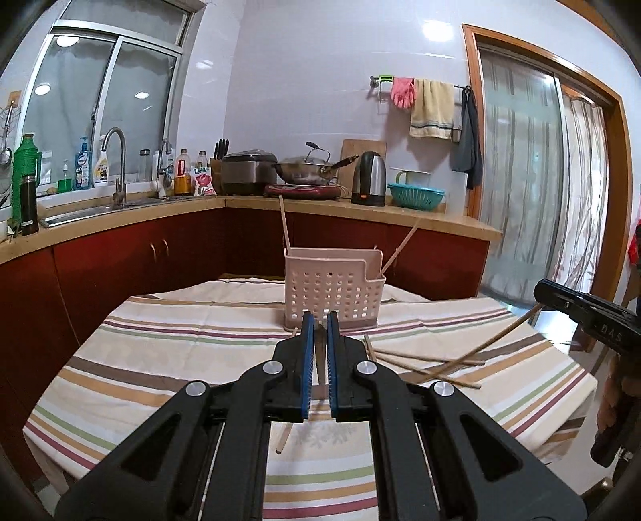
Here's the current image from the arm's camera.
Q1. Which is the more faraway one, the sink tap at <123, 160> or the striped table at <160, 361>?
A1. The sink tap

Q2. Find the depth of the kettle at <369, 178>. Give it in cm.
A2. Around 95 centimeters

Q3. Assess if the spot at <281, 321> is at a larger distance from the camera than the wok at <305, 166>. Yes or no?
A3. No

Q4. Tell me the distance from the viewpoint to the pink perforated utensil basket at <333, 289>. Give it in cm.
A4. Around 43 centimeters

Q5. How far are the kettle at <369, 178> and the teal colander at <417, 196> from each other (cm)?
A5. Around 25 centimeters

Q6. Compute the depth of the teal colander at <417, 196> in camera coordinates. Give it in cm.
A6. Around 103 centimeters

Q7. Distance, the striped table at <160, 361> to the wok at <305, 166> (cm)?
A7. Around 98 centimeters

